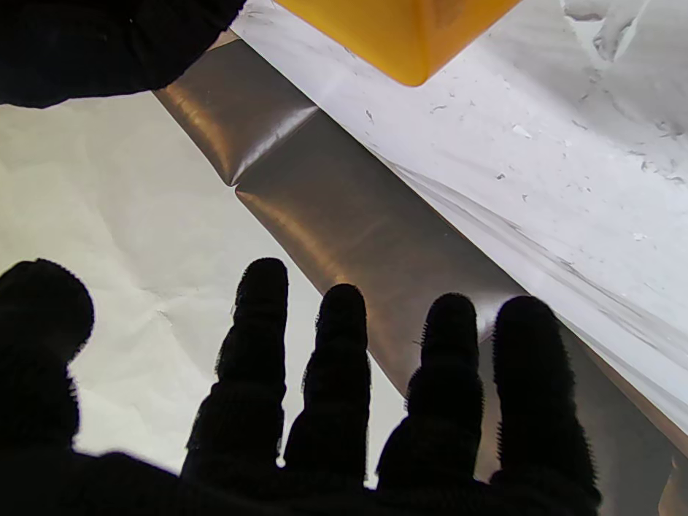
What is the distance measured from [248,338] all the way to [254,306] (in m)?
0.012

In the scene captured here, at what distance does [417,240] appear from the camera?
526 mm

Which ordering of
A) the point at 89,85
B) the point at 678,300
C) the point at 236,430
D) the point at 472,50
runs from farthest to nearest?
1. the point at 678,300
2. the point at 472,50
3. the point at 89,85
4. the point at 236,430

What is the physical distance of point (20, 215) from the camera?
61.6 cm

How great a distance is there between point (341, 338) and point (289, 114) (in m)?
0.546

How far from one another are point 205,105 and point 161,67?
1.869ft

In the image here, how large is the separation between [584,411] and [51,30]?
1.794 feet

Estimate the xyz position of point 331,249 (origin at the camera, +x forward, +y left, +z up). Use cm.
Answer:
(53.7, 1.8, 1.2)

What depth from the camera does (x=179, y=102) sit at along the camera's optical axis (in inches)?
25.22

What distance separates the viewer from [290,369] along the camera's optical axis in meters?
0.509

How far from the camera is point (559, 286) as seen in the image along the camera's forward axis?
0.392 m

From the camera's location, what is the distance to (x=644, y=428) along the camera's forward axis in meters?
0.450

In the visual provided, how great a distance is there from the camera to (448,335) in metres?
0.130

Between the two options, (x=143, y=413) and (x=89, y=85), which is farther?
(x=143, y=413)

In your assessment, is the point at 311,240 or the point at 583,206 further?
the point at 311,240

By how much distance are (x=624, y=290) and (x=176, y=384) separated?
0.503m

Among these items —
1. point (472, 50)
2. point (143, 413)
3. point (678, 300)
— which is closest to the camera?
point (472, 50)

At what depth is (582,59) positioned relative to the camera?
0.179 metres

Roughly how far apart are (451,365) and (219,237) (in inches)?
19.63

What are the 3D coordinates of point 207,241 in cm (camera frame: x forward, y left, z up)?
(56.9, 20.1, 2.5)

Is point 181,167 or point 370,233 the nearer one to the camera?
point 370,233

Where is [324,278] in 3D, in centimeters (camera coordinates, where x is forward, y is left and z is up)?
(52.9, 2.7, -2.7)

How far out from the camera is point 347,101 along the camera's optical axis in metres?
0.473
